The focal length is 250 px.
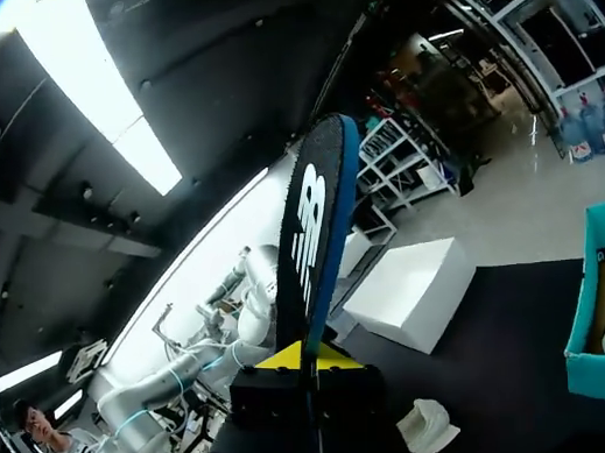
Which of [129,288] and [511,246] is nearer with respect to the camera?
[511,246]

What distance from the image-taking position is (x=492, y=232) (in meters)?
1.696

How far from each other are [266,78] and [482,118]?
14.118 feet

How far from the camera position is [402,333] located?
52.6 centimetres

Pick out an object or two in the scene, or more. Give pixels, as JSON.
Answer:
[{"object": "insole", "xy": [309, 234]}]

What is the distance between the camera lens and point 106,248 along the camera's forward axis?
8.454 ft

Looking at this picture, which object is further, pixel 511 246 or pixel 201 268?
pixel 201 268

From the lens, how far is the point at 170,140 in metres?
3.008

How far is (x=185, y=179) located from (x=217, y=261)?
5.577 feet

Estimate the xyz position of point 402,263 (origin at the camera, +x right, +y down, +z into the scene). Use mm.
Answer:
(329, 118, 751)

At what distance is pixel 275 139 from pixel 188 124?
244.5cm

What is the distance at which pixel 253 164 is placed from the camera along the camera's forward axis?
198.03 inches

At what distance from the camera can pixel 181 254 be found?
14.394 feet

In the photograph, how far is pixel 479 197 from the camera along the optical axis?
7.529ft

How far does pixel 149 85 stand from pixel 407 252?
276.2cm

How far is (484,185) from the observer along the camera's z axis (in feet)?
7.755

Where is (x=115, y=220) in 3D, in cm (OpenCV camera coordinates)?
(-280.3, -17.4, 290.9)

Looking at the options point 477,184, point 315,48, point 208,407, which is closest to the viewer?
point 208,407
